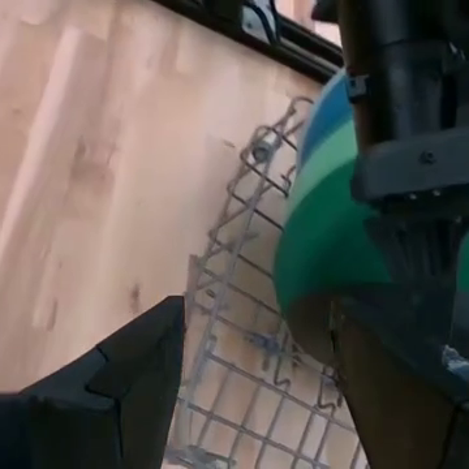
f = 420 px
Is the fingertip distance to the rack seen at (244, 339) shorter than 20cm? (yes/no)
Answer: no
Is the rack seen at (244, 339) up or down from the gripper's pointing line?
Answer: down
